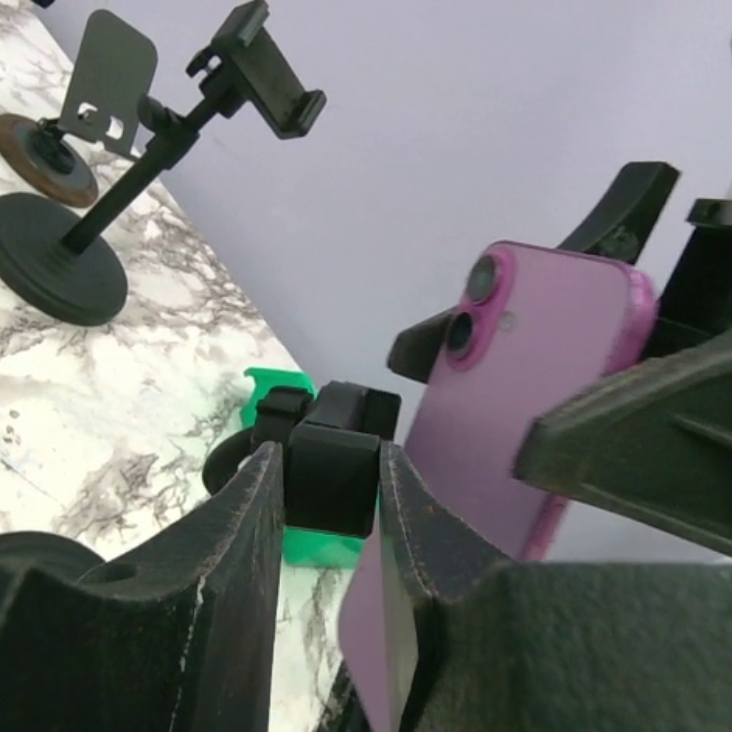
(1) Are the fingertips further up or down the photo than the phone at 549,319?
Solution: down
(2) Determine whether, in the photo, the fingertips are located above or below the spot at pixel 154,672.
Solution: above
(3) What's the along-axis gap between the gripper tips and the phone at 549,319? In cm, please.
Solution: 2.7 centimetres
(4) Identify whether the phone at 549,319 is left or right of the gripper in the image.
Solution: right
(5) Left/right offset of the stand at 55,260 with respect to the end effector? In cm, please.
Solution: left: 20.6 centimetres
